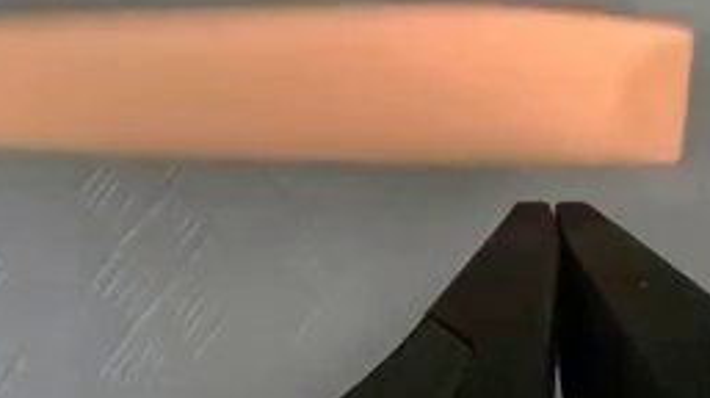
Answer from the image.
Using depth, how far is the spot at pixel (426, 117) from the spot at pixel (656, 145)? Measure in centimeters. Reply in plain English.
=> From the spot at pixel (426, 117) to the spot at pixel (656, 145) it is 3.1 centimeters.
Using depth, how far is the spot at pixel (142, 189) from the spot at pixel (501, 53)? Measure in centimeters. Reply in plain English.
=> From the spot at pixel (142, 189) to the spot at pixel (501, 53) it is 4.9 centimeters.
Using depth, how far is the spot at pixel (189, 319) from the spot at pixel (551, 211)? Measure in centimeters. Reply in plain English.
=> From the spot at pixel (189, 319) to the spot at pixel (551, 211) it is 5.1 centimeters.
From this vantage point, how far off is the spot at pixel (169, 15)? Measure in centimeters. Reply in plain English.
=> The spot at pixel (169, 15) is at a depth of 10.4 centimeters.
